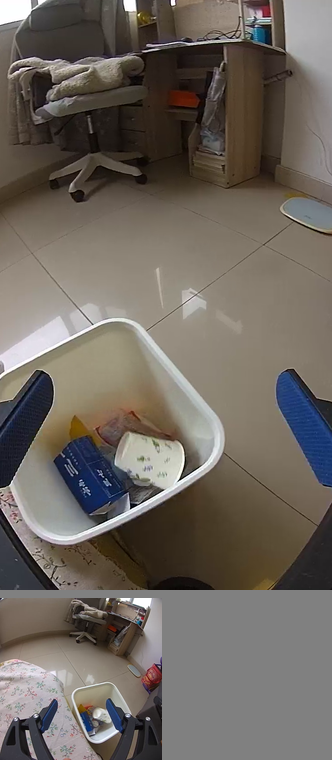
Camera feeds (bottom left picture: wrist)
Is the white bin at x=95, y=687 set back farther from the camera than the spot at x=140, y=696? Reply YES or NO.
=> NO.
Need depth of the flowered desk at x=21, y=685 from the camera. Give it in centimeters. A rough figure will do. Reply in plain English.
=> Depth: 25 centimeters.
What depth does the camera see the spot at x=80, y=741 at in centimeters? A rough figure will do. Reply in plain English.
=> Looks like 18 centimeters.
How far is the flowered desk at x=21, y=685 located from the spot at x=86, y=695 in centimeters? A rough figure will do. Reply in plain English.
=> It's about 30 centimeters.
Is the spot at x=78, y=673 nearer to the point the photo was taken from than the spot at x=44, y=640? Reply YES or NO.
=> YES.
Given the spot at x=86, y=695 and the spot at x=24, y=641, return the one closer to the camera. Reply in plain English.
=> The nearer one is the spot at x=86, y=695.
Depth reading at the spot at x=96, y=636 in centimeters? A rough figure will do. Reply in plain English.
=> The camera is 151 centimeters from the spot at x=96, y=636.
